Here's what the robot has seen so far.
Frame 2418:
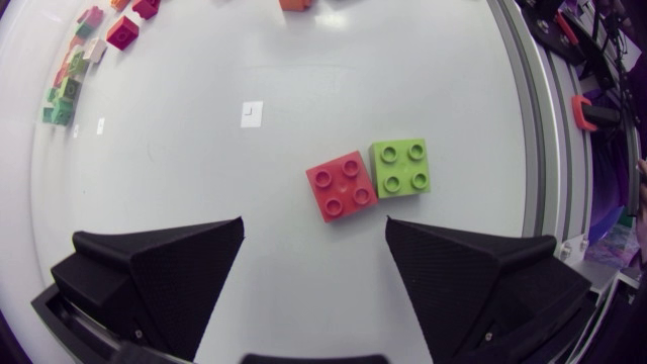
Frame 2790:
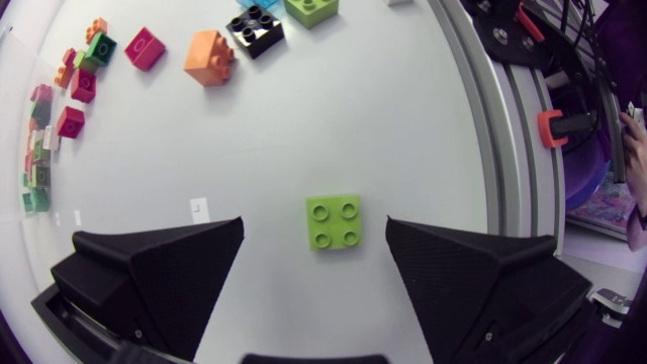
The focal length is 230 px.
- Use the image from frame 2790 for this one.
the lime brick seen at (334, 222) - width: 3 centimeters
